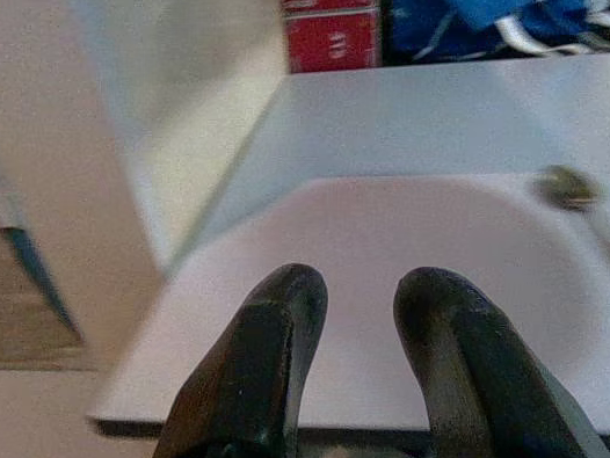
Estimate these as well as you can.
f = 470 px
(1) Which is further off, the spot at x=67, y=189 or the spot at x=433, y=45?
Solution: spot at x=433, y=45
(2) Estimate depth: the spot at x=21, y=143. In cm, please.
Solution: 32.0
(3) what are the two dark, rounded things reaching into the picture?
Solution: they look like the fingers of the gripper.
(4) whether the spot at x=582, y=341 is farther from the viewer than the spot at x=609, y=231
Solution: nope
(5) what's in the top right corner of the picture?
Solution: it's something blue and crumpled with white parts, maybe cloth or a bag, but it's hard to tell.
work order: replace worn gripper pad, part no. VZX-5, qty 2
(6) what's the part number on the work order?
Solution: vzx-5
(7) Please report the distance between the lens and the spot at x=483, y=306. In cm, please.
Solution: 7.4
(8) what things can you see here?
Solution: two dark gripper fingers, a pale flat surface, something red with light markings, a crumpled blue item with white parts, and a small blurry brownish thing.
